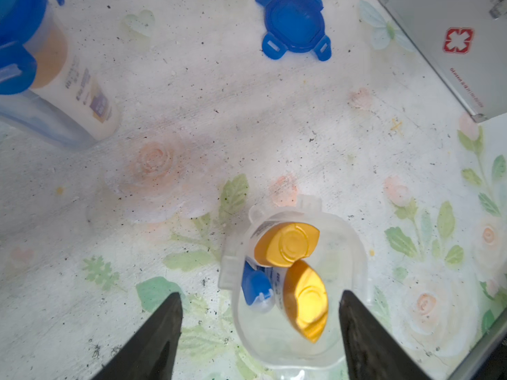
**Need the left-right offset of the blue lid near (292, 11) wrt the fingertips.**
4.1cm right

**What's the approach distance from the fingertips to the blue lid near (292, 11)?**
About 32.5cm

